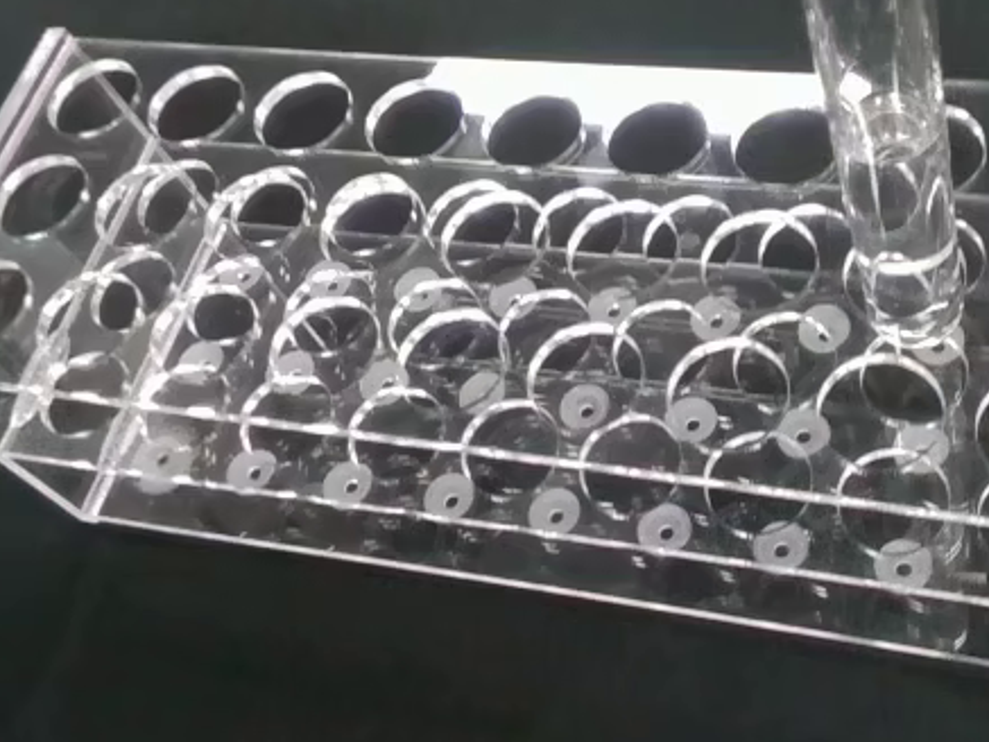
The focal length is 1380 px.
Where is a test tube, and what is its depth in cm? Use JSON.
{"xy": [872, 32], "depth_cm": 16.6}
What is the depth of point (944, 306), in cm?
23.3
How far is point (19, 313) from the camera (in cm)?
25.6
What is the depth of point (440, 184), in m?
0.27
